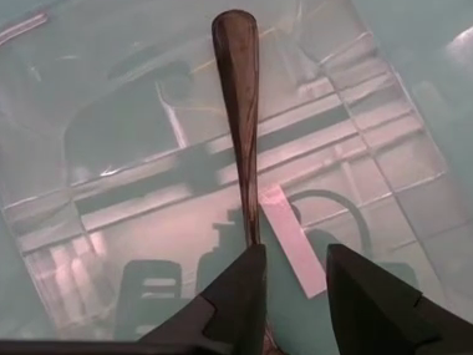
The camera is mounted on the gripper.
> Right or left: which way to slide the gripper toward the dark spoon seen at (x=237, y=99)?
Hmm, left.
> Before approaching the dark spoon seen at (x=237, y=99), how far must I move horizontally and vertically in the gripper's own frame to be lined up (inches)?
Move 0.7in left and 1.4in up.
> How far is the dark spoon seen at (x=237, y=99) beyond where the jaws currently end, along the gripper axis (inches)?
It's 2.0in.
